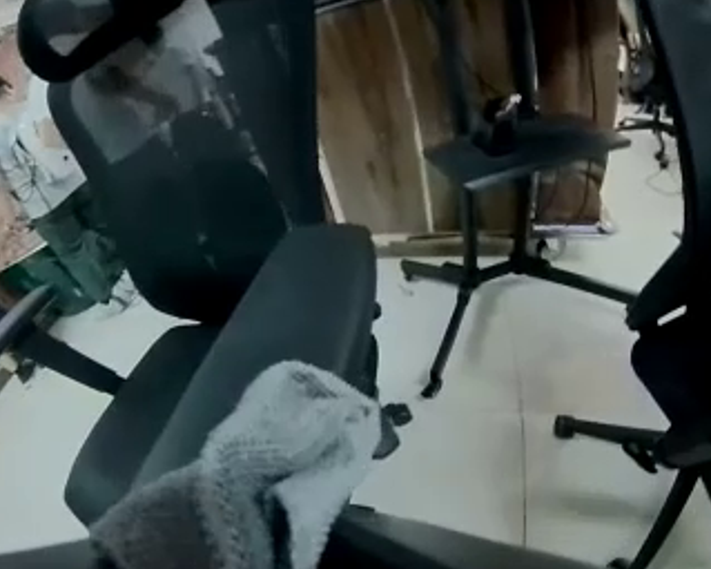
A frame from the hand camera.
How far do you reckon point column 502, row 480 is from point column 498, row 172, in mm? No need to be exact. Use a full sentence. -> The distance from point column 502, row 480 to point column 498, row 172 is 745 millimetres.
Find which of point column 498, row 172 and point column 475, row 346 lies farther from the camera. Use a full sentence. -> Of point column 498, row 172 and point column 475, row 346, the more remote from the camera is point column 475, row 346.
Taking point column 493, row 137 as the reference, how far behind it is point column 324, row 85 in depth, in mm? No need to be exact. Use a full sentence. -> How much farther point column 324, row 85 is than point column 493, row 137 from the camera: 351 millimetres.
Say how far point column 469, row 411 is from point column 515, row 509. Use mm. No need to be exact. Use a full sentence. -> Going straight from point column 469, row 411 to point column 515, row 509 covers 303 millimetres.
Which one is closer to the lens, point column 502, row 480 or point column 469, row 411, in this image? Use a full sentence. -> Of point column 502, row 480 and point column 469, row 411, nearest the camera position is point column 502, row 480.
Quick sanity check: point column 515, row 509 more than 1000 millimetres out from the camera? -> no
How much is the distance from point column 475, row 346 to point column 493, row 137, in mm? No need to be exact. Use a full sentence. -> Point column 475, row 346 and point column 493, row 137 are 647 millimetres apart.
